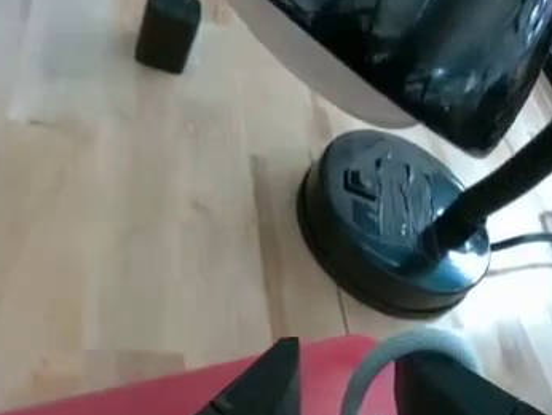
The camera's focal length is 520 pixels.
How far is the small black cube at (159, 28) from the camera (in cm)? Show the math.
True span: about 3.2 cm
Edge pixels: (140, 24), (194, 36)
Span in pixels = sqrt((194 - 140)^2 + (36 - 24)^2) = 55 px
Distance = focal length * true span / span in pixels = 520 * 3.2 / 55 = 30.3 cm
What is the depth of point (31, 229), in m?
0.233
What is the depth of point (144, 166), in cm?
28.1
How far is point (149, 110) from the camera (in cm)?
30.5
